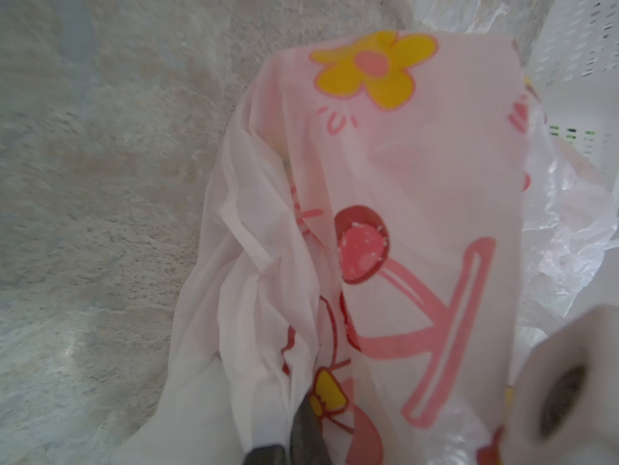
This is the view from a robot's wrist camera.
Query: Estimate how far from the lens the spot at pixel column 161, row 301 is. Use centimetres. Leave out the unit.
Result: 11
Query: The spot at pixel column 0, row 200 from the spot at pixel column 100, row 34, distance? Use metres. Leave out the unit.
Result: 0.06
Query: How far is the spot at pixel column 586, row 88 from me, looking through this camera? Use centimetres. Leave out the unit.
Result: 26
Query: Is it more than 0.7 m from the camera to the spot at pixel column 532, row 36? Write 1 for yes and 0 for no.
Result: 0
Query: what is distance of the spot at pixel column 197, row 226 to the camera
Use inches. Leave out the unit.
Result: 5
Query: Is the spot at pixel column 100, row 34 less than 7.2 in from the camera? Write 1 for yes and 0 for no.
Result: 1
